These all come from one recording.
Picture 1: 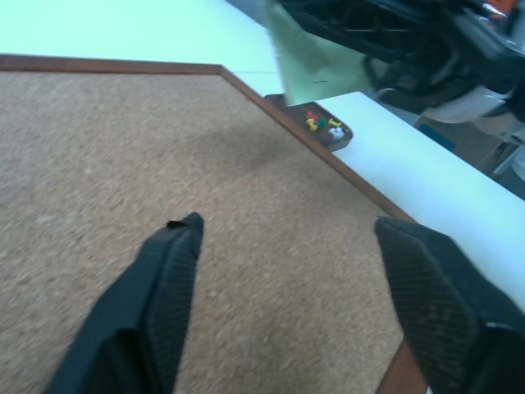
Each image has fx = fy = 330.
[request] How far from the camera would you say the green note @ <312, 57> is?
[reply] Roughly 188 mm from the viewpoint.
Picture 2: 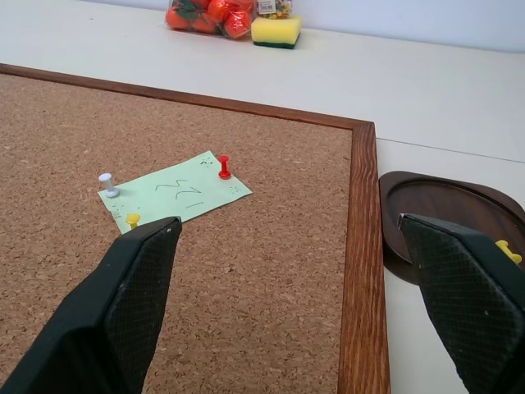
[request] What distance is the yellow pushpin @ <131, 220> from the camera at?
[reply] Roughly 161 mm from the viewpoint.
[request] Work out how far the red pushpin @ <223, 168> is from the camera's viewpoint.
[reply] Roughly 199 mm.
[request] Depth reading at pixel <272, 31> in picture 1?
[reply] 172 mm or so.
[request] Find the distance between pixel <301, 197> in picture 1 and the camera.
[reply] Roughly 214 mm from the viewpoint.
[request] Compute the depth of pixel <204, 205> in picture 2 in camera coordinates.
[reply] 182 mm or so.
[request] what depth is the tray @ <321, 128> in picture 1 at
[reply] It's 322 mm away.
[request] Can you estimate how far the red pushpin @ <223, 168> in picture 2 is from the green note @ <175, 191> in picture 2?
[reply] About 32 mm.
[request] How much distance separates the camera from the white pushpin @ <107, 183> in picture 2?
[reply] Roughly 179 mm from the viewpoint.
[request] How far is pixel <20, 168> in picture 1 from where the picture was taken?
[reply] About 141 mm.
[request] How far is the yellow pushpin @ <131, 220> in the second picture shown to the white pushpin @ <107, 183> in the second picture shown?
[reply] 33 mm or so.
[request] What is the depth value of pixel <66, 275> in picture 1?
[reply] That's 115 mm.
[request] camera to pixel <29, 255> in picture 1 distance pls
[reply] Pixel <29, 255> in picture 1 sits about 115 mm away.
